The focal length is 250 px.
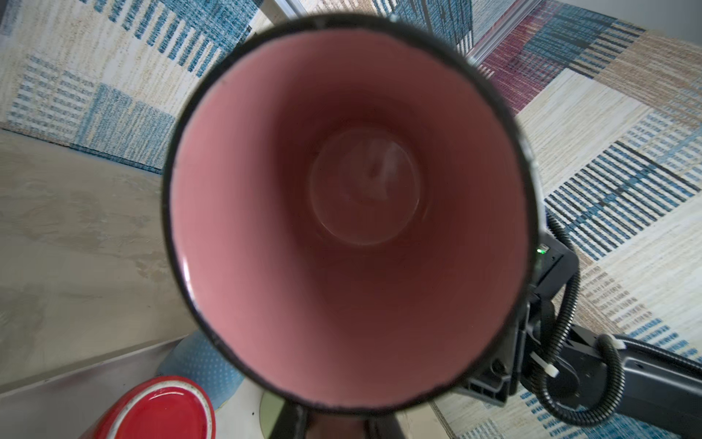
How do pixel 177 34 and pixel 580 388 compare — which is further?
pixel 177 34

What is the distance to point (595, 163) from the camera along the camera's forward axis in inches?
22.71

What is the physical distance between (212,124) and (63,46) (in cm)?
47.0

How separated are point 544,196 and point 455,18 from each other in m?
0.502

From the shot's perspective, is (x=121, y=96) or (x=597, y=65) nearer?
(x=121, y=96)

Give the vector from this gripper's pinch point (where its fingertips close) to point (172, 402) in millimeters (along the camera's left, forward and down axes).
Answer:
(130, 102, 92)

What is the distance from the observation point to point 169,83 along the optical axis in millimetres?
422

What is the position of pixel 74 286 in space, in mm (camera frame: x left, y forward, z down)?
(290, 271, 77)

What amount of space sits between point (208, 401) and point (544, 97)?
915 millimetres

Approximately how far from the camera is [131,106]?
41.3 centimetres

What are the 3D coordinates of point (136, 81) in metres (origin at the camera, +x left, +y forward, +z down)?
(0.322, 0.395, -0.197)

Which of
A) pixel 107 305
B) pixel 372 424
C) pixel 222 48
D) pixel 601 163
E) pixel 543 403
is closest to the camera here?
pixel 372 424

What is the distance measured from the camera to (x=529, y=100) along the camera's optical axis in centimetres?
67.4

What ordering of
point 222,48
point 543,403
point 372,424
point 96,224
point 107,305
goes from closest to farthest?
1. point 372,424
2. point 543,403
3. point 107,305
4. point 96,224
5. point 222,48

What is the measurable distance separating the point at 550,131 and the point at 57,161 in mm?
1006

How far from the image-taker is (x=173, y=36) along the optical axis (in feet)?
1.260

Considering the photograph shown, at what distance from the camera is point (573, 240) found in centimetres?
57.4

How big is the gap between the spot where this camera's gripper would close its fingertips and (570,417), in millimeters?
280

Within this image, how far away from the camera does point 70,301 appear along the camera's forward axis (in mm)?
260

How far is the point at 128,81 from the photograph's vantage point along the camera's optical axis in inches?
15.37

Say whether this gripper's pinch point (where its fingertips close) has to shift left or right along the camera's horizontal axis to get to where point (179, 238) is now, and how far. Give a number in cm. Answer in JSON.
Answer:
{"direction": "left", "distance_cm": 3.8}

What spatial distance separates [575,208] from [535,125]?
0.732 ft

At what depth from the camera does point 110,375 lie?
0.794 ft

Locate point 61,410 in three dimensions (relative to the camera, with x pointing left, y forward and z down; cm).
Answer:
(23.3, 20.7, 15.8)

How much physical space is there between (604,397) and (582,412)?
23 millimetres

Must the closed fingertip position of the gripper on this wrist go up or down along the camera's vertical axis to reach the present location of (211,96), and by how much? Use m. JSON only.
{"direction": "up", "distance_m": 0.076}

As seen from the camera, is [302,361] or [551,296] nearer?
[302,361]
